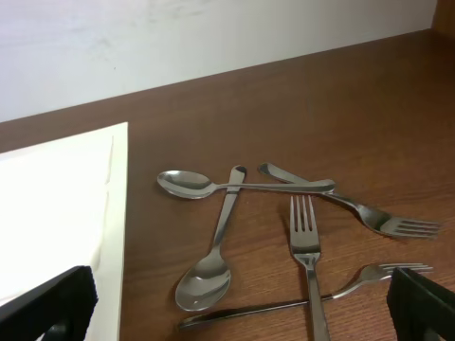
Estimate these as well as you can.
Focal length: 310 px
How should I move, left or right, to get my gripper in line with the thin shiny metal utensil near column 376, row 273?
Right

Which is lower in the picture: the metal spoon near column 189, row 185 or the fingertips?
The fingertips

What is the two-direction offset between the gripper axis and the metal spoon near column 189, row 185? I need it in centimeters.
5.8 cm to the left / 9.2 cm down

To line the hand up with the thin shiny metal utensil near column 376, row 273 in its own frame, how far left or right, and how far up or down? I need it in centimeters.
11.2 cm to the right / 10.9 cm down

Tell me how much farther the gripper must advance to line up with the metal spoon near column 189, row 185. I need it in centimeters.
24.3 cm

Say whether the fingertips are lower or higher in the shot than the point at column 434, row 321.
Higher

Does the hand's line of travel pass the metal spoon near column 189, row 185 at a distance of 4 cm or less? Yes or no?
No

